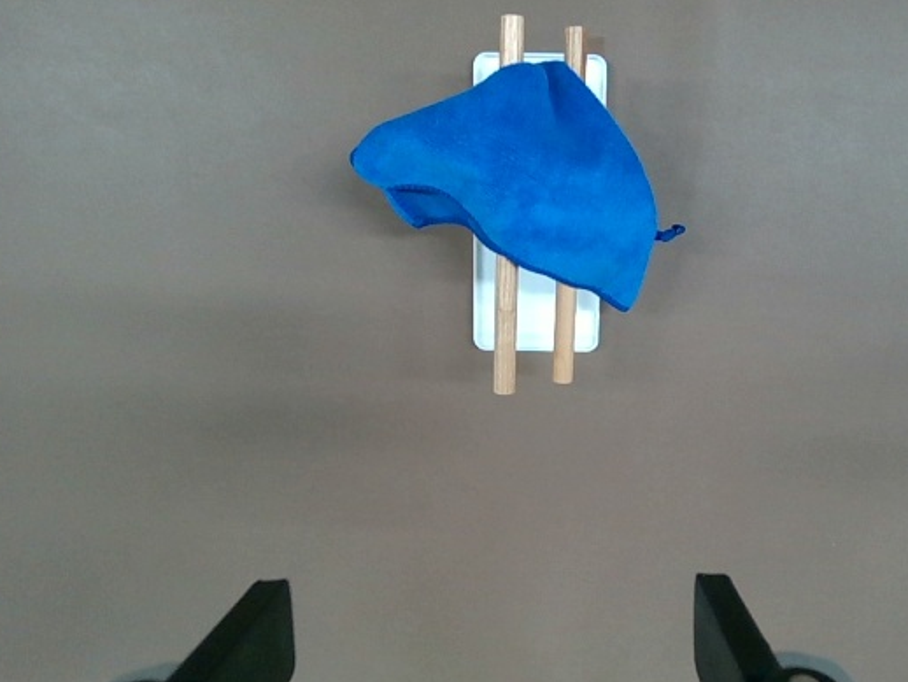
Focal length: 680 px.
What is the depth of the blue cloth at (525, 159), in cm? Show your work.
Physical size ≈ 17.3 cm
Edges: (411, 114), (656, 212)
Size in the image = √((656 - 411)² + (212 - 114)²) = 264 px
Depth = focal length · physical size / size in the image = 680 · 17.3 / 264 = 44.6 cm
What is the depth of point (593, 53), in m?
0.538
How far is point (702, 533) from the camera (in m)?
0.618
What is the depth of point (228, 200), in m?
0.558
